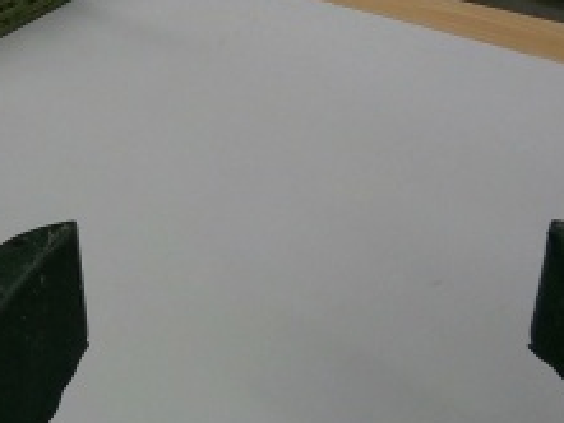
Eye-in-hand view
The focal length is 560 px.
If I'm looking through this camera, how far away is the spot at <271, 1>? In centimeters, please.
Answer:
47.1 centimeters
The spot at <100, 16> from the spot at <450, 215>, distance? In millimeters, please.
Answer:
344 millimeters
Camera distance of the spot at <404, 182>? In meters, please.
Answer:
0.314 meters
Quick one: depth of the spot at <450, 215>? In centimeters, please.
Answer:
29.5 centimeters
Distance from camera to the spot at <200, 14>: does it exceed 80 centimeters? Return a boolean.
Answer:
False
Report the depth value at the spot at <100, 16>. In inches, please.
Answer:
18.4 inches
